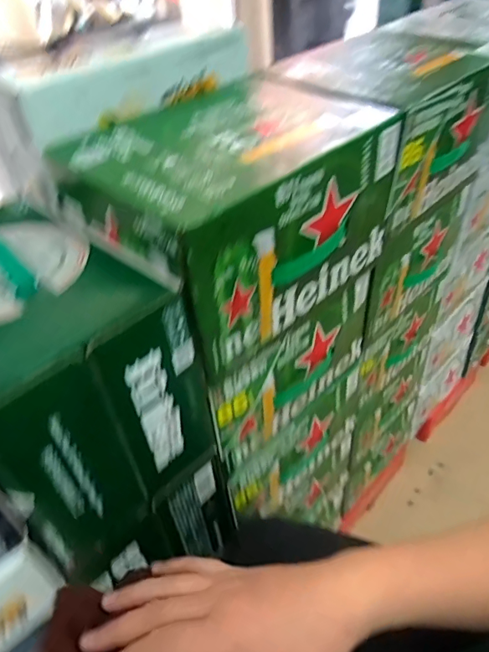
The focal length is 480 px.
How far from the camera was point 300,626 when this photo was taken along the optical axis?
0.899ft

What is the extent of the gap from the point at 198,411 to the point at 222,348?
0.255ft

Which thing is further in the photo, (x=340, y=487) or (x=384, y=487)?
(x=384, y=487)

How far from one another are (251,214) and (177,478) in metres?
0.266

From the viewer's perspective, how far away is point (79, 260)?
1.313ft

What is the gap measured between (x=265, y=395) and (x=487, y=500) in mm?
1006

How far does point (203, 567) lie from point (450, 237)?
66.2 centimetres

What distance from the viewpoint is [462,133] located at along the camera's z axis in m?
0.598

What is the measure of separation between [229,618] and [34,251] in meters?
0.314

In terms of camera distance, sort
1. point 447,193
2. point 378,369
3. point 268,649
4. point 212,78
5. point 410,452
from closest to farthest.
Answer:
point 268,649 → point 212,78 → point 447,193 → point 378,369 → point 410,452

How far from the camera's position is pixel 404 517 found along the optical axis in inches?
47.56

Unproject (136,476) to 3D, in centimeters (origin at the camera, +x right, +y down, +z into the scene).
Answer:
(-9.3, 12.8, 41.0)

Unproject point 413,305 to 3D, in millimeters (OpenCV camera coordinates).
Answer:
(279, -34, 794)

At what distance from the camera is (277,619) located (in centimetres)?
27.5

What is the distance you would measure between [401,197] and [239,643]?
1.545 feet

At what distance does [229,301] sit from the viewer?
39.3 centimetres

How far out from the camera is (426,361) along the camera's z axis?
41.06 inches

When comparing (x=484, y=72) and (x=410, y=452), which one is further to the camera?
(x=410, y=452)

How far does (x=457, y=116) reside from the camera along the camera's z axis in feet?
1.868

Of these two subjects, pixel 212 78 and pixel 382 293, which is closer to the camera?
pixel 212 78

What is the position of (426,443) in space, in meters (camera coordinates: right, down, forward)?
(0.503, 0.325, 1.327)

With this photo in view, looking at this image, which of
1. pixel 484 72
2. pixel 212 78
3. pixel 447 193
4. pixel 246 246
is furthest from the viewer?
pixel 447 193

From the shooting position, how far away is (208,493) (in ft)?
1.730
